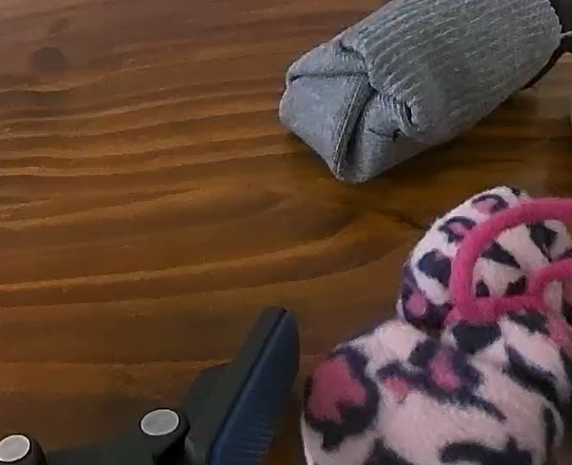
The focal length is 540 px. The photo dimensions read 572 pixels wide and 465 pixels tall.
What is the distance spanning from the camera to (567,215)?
0.098 metres

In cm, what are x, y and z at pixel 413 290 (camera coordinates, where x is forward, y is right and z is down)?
(10.7, 2.6, 1.2)

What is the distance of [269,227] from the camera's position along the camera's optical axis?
16.6 cm

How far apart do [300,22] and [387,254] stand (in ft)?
0.425

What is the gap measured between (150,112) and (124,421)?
117 mm

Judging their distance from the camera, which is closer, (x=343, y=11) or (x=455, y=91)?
(x=455, y=91)

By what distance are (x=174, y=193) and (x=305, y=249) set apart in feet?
0.161

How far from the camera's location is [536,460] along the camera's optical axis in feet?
0.272

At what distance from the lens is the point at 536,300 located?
0.316ft

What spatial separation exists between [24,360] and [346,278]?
0.100m

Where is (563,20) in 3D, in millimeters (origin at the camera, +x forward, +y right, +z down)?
(155, 92, -73)

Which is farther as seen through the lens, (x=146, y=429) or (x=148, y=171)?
(x=148, y=171)

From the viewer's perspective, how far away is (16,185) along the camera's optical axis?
0.184m

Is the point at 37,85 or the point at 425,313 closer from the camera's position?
the point at 425,313

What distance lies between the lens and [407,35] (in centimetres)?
14.3

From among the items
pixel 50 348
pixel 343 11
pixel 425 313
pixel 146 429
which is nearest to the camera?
pixel 146 429

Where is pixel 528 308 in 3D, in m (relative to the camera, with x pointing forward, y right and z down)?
(0.096, 0.046, 0.016)

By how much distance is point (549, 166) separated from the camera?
174mm

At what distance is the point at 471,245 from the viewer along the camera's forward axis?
0.100 meters

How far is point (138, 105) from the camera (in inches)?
8.04

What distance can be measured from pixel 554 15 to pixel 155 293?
15.4cm

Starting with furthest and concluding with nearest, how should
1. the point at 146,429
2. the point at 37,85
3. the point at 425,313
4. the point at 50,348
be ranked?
the point at 37,85
the point at 50,348
the point at 425,313
the point at 146,429

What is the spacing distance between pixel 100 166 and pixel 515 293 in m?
0.147
